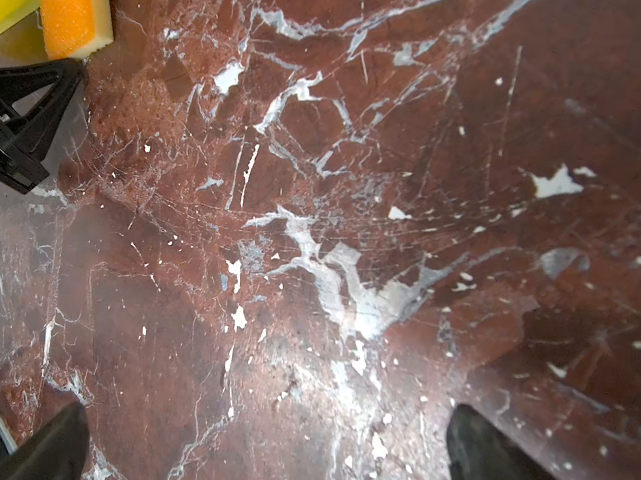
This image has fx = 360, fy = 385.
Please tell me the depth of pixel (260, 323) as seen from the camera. 18.1 cm
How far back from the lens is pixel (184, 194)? 20.7 cm
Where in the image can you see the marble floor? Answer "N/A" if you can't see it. (372, 116)
